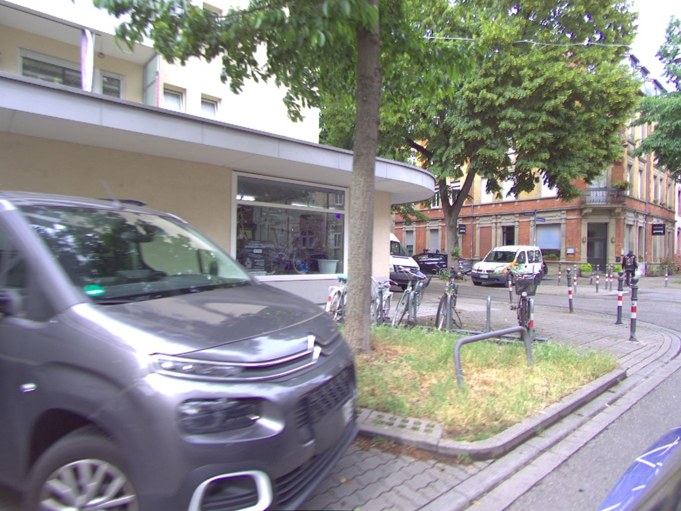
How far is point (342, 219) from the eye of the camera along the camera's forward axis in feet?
37.0

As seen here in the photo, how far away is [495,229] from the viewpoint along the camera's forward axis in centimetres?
3283

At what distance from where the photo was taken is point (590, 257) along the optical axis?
2800cm

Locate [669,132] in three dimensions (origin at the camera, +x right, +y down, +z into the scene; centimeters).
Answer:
(1646, -595, 2245)

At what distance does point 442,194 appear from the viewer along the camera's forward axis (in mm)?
21034

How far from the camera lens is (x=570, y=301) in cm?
1329

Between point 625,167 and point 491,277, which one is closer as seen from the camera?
point 491,277

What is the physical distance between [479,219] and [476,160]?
17641 millimetres

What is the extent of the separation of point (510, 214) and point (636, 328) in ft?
81.1

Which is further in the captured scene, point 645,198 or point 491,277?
point 645,198

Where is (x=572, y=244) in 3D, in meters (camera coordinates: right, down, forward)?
(14.79, -0.71, 28.24)

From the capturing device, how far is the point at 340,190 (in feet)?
37.5

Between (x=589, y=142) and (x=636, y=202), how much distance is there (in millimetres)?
13696

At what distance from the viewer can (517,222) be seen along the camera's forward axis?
1232 inches

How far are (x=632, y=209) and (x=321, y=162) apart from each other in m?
27.7

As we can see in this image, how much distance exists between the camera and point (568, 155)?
1715 cm

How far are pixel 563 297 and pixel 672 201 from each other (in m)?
30.4

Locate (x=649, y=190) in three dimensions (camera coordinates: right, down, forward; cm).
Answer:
(2150, -442, 3118)

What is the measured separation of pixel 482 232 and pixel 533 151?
58.3ft

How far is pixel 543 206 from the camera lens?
97.6 feet

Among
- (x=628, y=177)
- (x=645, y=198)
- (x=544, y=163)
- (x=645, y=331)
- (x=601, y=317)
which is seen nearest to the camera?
(x=645, y=331)

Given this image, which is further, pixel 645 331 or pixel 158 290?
pixel 645 331

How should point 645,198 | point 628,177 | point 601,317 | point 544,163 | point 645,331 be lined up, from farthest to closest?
point 645,198, point 628,177, point 544,163, point 601,317, point 645,331
